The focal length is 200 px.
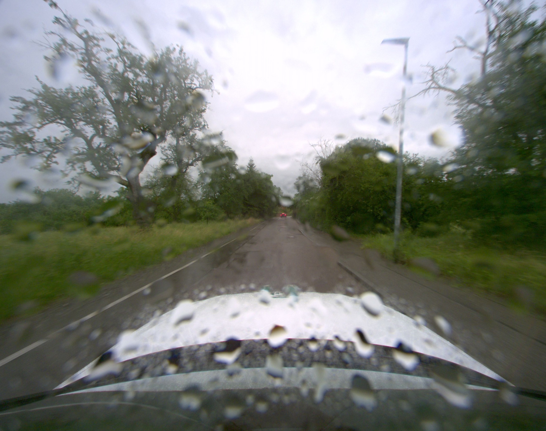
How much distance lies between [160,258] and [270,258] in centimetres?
383

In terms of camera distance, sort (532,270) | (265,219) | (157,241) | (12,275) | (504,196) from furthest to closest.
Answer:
(265,219)
(157,241)
(504,196)
(12,275)
(532,270)

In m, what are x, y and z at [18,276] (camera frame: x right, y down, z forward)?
(-4.76, 1.12, 3.76)

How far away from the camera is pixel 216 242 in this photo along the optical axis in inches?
474

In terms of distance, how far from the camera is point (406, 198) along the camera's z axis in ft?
38.9

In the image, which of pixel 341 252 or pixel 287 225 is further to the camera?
pixel 287 225

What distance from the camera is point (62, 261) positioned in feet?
15.7

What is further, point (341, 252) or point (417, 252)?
point (341, 252)

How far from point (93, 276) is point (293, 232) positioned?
13.2m

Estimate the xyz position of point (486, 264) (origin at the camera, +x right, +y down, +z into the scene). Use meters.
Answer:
(3.69, 0.86, 3.59)

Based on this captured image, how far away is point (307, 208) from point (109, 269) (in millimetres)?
22205

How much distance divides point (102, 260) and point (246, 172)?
2437cm

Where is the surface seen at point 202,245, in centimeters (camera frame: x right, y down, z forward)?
(-393, 166, 1081)

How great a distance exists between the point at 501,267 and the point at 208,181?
28904 millimetres

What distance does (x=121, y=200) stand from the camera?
33.6 m

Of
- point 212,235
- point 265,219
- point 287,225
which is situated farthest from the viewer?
point 265,219

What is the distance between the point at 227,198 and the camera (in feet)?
86.9

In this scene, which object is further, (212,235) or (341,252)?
(212,235)

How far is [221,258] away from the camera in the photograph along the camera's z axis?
7375 mm

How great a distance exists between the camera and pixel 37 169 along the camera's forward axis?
41.9 feet

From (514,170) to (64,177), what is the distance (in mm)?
14737

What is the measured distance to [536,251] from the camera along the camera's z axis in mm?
5308

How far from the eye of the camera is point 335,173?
13.6 m
